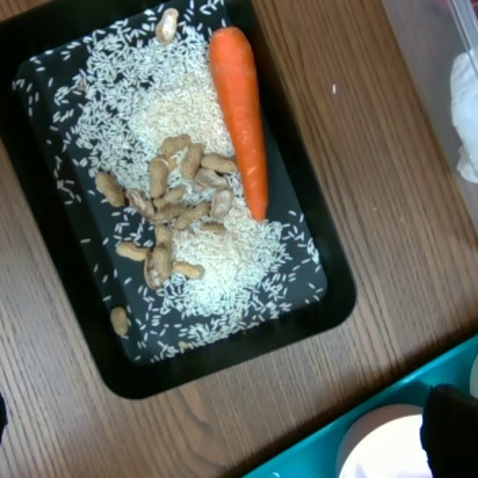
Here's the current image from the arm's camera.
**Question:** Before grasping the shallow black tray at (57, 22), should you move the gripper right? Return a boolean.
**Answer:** false

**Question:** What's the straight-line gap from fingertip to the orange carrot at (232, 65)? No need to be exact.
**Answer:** 253 mm

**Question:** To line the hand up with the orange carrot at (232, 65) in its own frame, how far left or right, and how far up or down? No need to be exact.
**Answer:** right: 12 mm and up: 50 mm

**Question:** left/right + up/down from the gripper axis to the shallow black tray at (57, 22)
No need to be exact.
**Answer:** left: 109 mm and up: 77 mm

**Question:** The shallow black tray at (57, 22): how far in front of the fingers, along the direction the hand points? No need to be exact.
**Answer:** 270 mm

